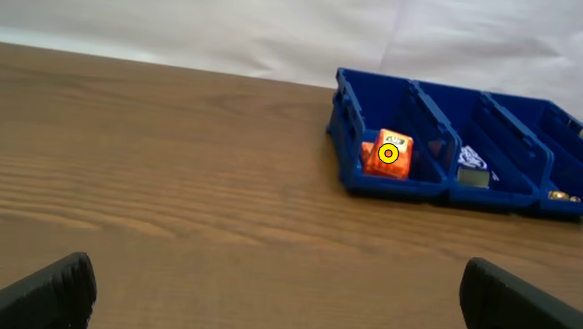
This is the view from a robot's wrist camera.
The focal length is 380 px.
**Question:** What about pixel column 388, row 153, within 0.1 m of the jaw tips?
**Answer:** no

